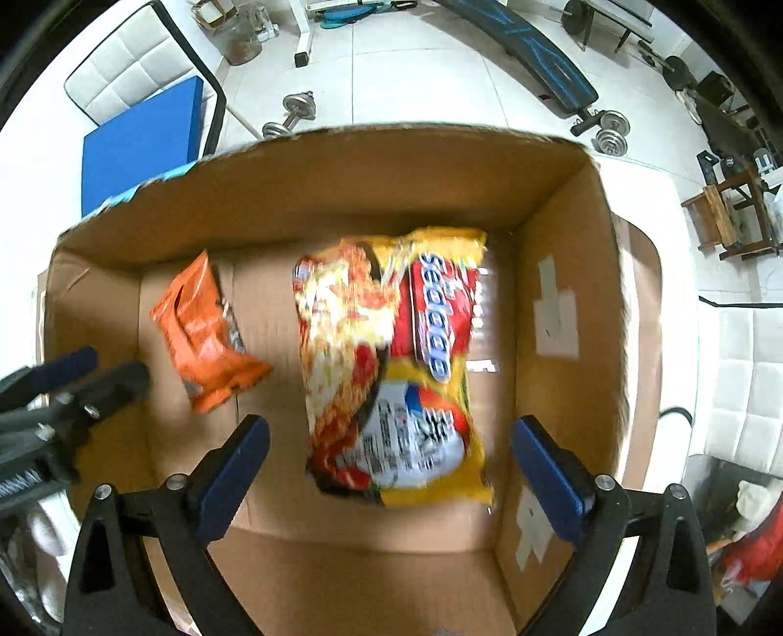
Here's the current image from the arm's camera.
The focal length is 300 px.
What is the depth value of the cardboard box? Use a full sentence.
From where the picture was taken, the cardboard box is about 160 millimetres away.
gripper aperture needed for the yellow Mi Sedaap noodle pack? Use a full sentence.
The physical width of the yellow Mi Sedaap noodle pack comes out to 79 millimetres.
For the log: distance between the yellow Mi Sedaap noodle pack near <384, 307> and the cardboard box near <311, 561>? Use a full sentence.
distance from the yellow Mi Sedaap noodle pack near <384, 307> to the cardboard box near <311, 561> is roughly 181 millimetres
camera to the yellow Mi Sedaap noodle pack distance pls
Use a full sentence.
The camera is separated from the yellow Mi Sedaap noodle pack by 138 millimetres.
